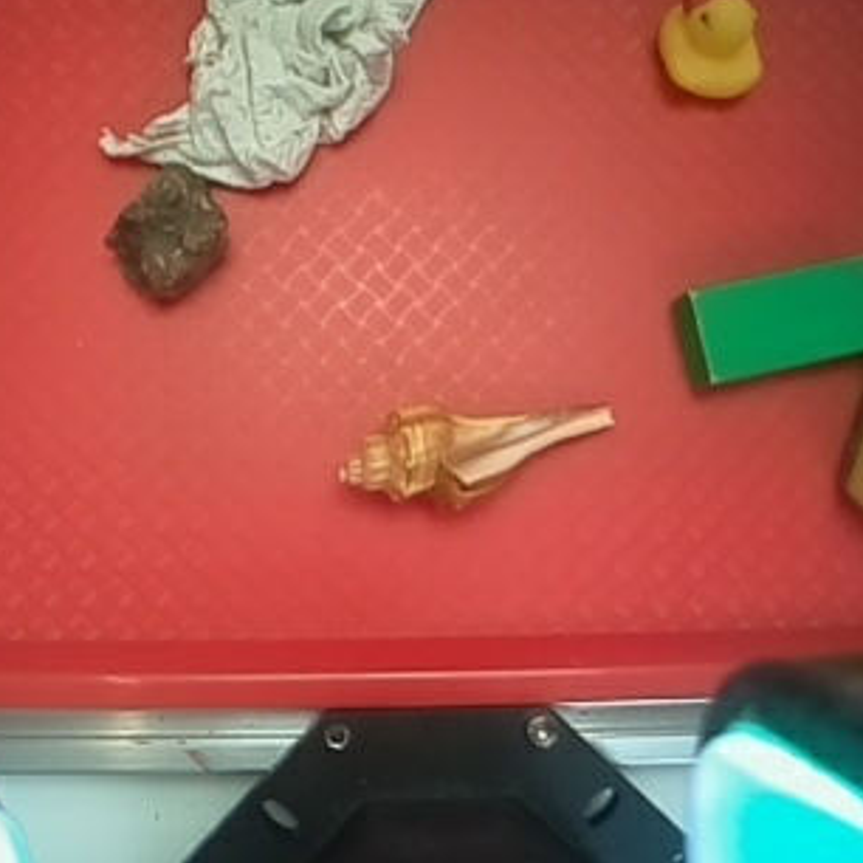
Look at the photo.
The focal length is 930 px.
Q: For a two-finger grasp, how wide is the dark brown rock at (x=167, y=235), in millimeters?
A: 36
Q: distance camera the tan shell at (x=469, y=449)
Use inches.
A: 10.6
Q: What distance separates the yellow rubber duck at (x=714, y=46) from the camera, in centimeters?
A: 27.6
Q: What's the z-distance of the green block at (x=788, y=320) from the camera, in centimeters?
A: 27.9
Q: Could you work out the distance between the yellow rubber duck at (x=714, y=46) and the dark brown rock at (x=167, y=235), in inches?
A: 6.9
